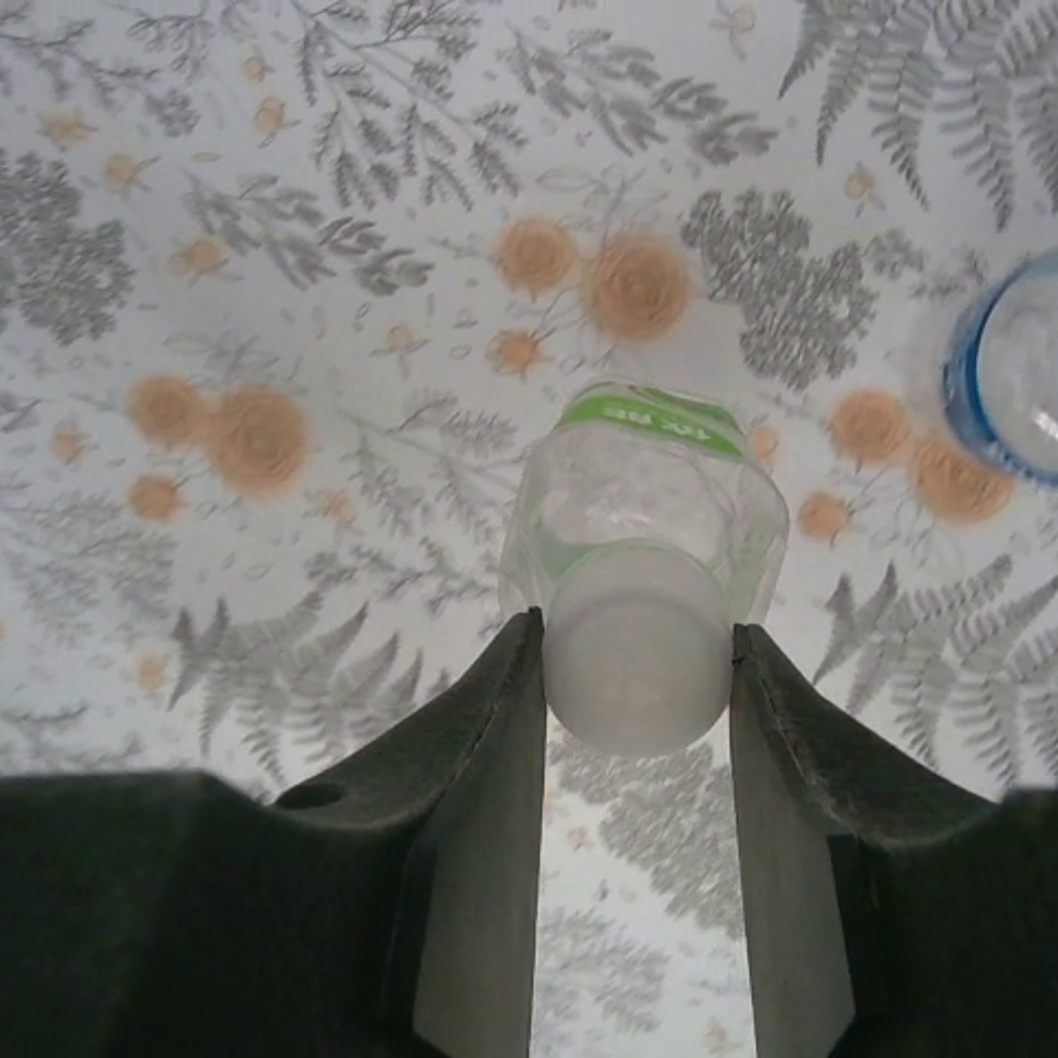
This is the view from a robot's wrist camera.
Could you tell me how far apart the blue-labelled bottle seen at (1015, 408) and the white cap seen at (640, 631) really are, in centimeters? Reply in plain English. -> The distance from the blue-labelled bottle seen at (1015, 408) to the white cap seen at (640, 631) is 13.1 centimeters.
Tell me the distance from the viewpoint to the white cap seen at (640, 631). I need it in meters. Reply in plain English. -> The white cap seen at (640, 631) has a depth from the camera of 0.135 meters.
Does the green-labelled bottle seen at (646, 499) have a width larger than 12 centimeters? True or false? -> false
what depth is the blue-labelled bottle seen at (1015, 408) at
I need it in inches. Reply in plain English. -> The z-distance from the camera to the blue-labelled bottle seen at (1015, 408) is 8.5 inches.
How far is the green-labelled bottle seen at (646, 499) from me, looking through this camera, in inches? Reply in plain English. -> The camera is separated from the green-labelled bottle seen at (646, 499) by 6.6 inches.
